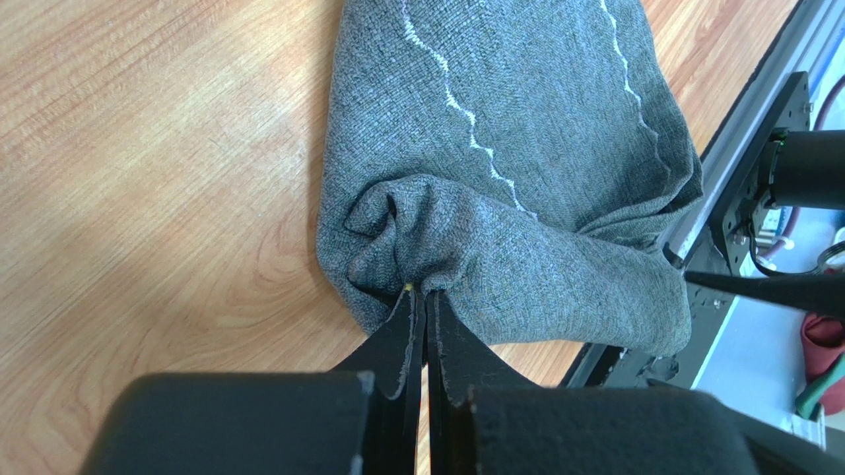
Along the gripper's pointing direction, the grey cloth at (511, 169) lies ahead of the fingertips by 6 centimetres.
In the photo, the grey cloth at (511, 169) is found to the right of the gripper.
